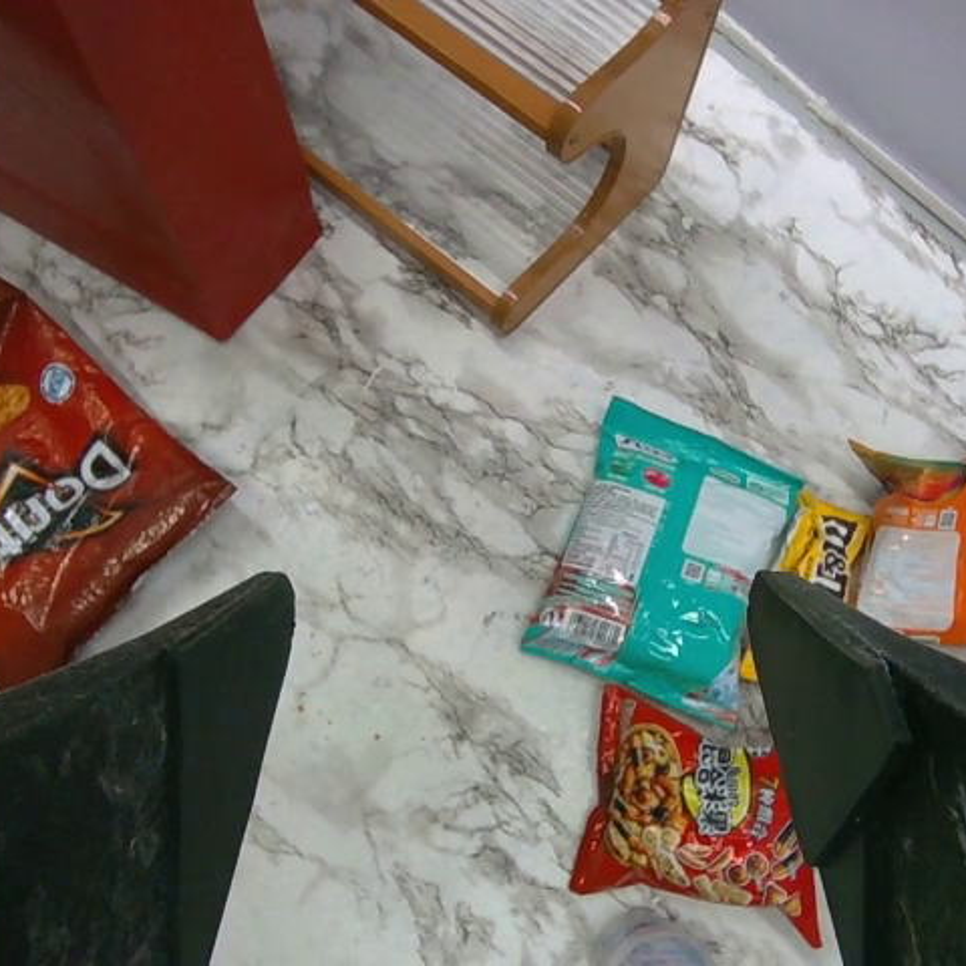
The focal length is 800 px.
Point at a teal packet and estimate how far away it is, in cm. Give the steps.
Pixel: (685, 514)
Opposite edges: (627, 684), (717, 441)
Apparent span = sqrt((717 - 627)^2 + (684 - 441)^2) = 259 px
Physical span ≈ 16.4 cm
Depth = focal length * physical span / apparent span = 800 * 16.4 / 259 = 50.7 cm
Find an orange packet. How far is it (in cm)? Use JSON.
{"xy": [952, 562], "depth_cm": 48.4}
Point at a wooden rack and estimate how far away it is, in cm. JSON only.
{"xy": [626, 109], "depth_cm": 44.4}
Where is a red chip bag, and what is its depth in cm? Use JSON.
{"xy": [51, 492], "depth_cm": 46.2}
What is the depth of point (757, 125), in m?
0.63
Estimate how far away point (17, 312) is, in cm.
48.7
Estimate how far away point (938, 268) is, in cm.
60.4
